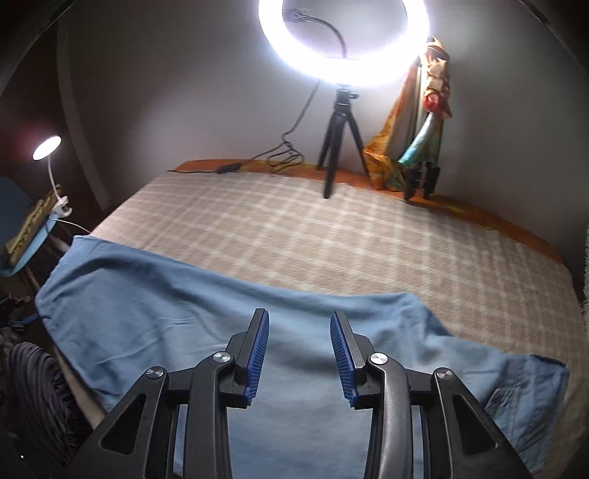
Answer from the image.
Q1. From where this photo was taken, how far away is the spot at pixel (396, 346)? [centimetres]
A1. About 18.8 centimetres.

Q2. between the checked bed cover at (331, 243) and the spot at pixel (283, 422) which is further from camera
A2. I'd go with the checked bed cover at (331, 243).

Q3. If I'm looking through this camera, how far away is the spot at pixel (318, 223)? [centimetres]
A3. 34.3 centimetres or so.

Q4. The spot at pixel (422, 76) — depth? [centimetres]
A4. That's 23.5 centimetres.

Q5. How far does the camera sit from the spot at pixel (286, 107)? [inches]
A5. About 16.9 inches.

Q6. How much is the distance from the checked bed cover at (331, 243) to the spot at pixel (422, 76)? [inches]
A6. It comes to 12.5 inches.

